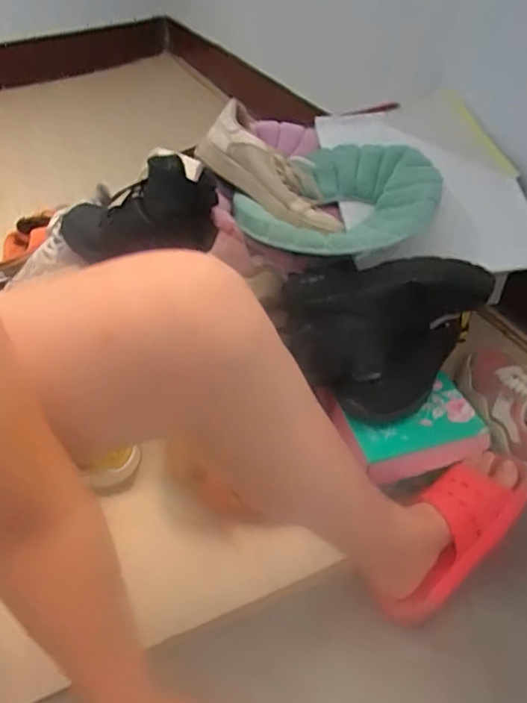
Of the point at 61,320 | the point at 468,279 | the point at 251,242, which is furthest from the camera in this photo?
the point at 251,242

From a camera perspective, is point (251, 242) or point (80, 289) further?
point (251, 242)

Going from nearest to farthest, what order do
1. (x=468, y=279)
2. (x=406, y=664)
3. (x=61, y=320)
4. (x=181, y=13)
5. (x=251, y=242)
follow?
(x=61, y=320)
(x=406, y=664)
(x=468, y=279)
(x=251, y=242)
(x=181, y=13)

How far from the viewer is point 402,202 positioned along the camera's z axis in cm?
74.5

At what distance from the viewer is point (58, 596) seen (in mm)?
350

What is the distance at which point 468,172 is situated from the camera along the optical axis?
2.925ft

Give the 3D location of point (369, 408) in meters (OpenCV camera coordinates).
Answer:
(0.138, 0.074, 0.715)

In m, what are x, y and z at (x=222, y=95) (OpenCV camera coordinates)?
(-0.139, -0.877, 1.881)

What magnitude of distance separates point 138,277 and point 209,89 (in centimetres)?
181.1

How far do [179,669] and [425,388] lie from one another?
17.66 inches

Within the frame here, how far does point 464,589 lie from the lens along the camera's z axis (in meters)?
0.643

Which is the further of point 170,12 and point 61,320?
point 170,12

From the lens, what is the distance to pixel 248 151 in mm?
755

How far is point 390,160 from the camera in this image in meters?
0.777

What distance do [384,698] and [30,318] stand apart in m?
0.532

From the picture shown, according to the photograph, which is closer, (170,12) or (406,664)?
(406,664)

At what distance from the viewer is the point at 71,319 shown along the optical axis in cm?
37.2

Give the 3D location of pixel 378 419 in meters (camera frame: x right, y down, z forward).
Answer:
(0.149, 0.088, 0.713)

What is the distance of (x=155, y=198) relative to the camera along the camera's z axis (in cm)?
76.2

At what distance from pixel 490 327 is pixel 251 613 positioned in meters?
0.634

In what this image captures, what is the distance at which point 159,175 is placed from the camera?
2.451 ft

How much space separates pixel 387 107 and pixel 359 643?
77.5 centimetres

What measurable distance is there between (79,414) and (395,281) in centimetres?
43.3
